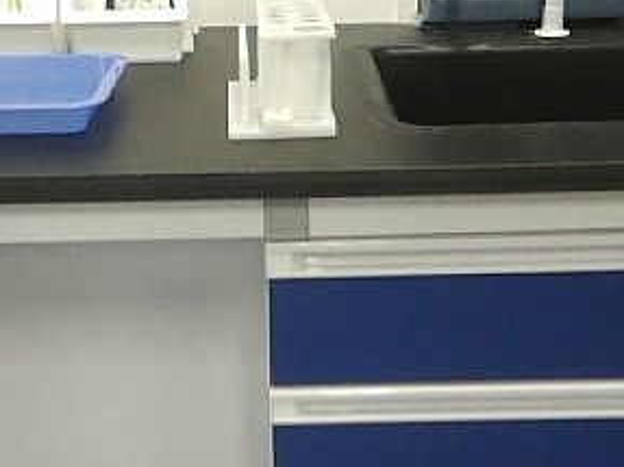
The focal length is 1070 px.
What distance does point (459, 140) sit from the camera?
968 mm

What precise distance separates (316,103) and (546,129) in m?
0.214

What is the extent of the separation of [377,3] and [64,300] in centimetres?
63.7

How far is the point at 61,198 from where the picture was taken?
2.939 ft

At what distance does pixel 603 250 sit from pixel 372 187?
0.704ft

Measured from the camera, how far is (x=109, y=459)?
1401 millimetres

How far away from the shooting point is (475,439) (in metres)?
1.000

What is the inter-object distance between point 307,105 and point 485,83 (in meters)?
0.463

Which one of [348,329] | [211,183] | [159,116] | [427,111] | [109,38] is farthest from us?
[427,111]

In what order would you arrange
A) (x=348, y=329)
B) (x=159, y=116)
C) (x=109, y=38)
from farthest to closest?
(x=109, y=38) → (x=159, y=116) → (x=348, y=329)

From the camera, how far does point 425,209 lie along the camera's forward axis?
3.008ft

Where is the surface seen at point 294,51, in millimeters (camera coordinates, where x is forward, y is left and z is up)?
(986, 16, 167)

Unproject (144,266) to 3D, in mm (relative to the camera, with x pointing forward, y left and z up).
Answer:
(1317, 209, -41)

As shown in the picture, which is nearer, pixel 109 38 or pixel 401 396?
pixel 401 396

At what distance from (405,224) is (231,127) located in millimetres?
203

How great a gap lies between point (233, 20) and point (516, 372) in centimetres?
80.7

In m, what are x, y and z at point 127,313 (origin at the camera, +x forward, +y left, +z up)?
(1.336, 0.234, -0.102)

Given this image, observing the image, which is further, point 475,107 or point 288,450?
point 475,107

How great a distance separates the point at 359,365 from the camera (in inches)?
38.33

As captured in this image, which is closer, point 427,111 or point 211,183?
point 211,183

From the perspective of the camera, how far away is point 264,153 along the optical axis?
0.944m

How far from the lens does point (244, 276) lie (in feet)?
4.350

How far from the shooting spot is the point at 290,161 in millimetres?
917
